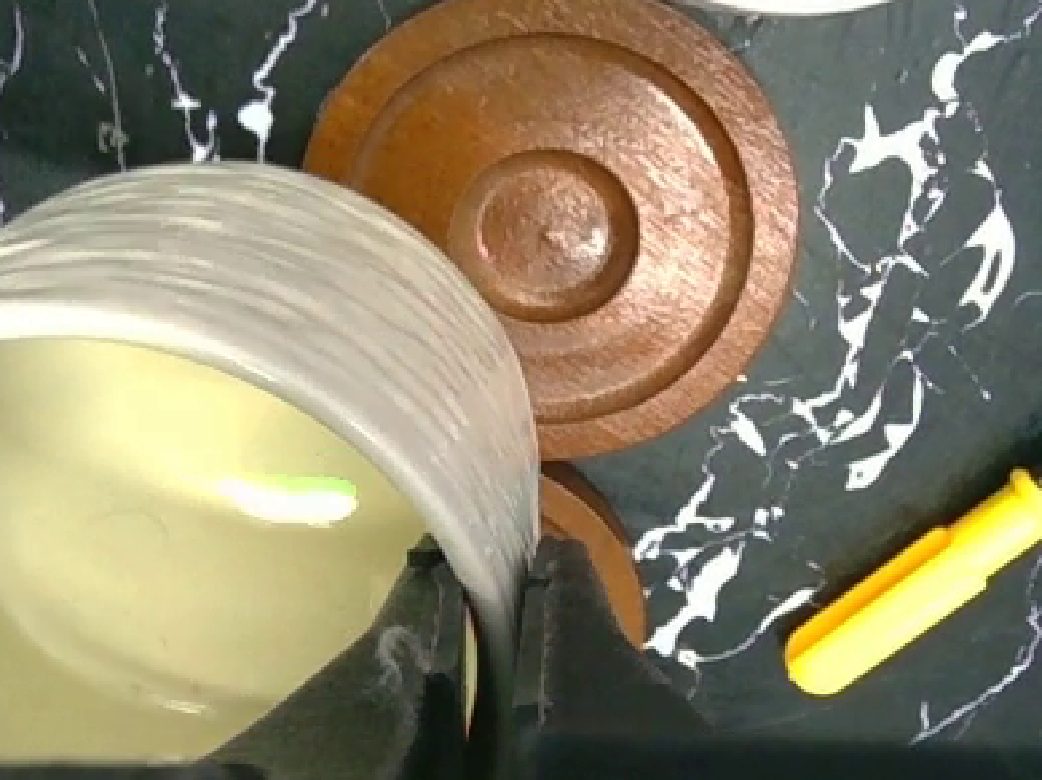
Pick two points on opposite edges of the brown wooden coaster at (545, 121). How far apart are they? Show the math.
Actual size ≈ 10.4 cm
Opposite edges: (433, 7), (735, 373)
Apparent size = √((735 - 433)² + (373 - 7)²) = 475 px
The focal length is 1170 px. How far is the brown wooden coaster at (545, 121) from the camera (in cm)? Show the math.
Depth = focal length · actual size / apparent size = 1170 · 10.4 / 475 = 25.6 cm
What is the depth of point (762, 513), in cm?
30.2
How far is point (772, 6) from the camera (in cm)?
15.0
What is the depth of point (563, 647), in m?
0.10
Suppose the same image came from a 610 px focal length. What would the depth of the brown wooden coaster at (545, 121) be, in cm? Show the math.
Depth = focal length · actual size / apparent size = 610 · 10.4 / 475 = 13.4 cm
